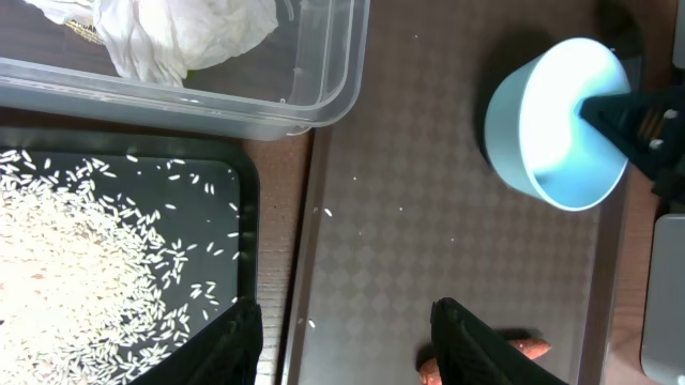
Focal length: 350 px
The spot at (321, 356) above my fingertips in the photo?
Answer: no
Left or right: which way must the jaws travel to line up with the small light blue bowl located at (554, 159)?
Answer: right
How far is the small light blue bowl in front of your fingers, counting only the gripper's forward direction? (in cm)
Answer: 20.5
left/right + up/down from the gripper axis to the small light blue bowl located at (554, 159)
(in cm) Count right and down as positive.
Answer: (17.8, 3.1)
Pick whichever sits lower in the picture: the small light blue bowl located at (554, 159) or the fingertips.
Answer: the fingertips
